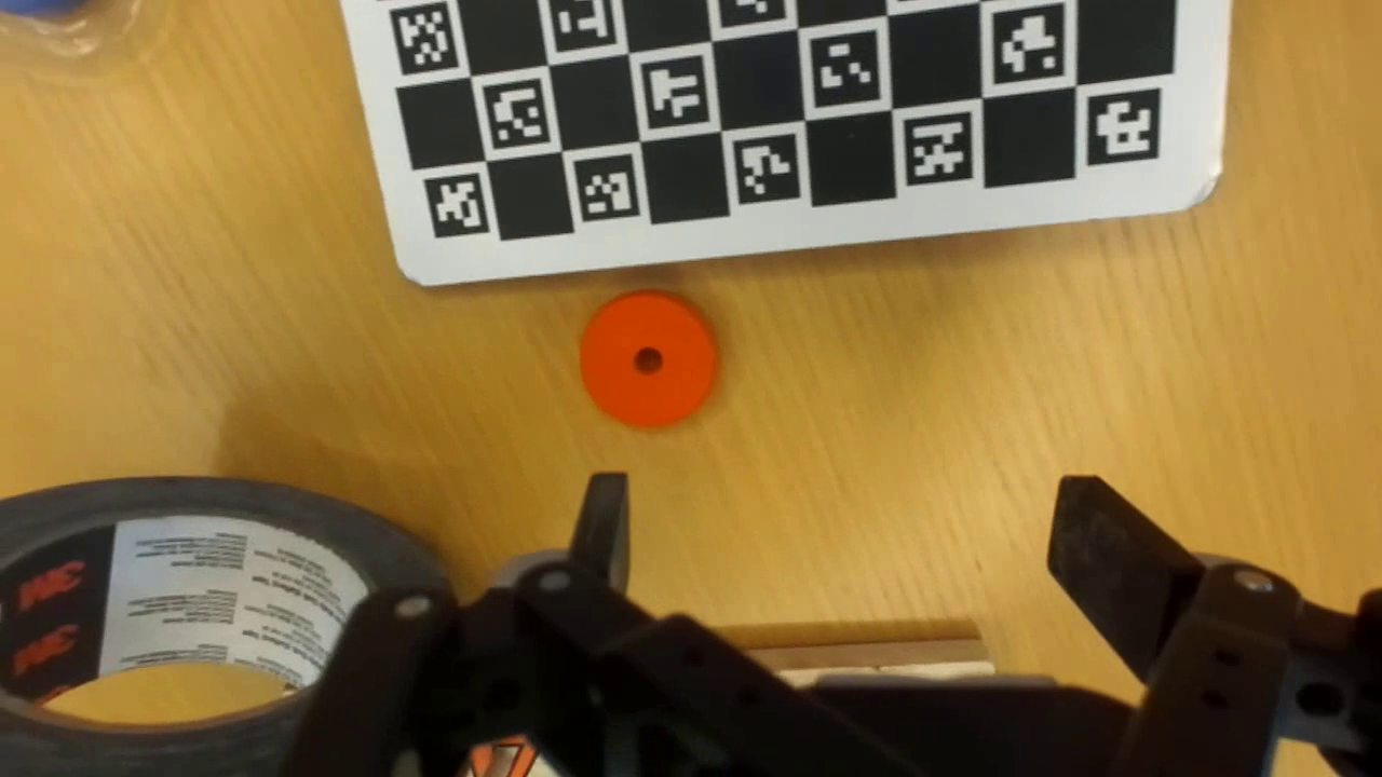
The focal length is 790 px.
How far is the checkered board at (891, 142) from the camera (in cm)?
18.8
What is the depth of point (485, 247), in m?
0.207
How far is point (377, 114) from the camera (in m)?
0.201
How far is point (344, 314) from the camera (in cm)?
22.4
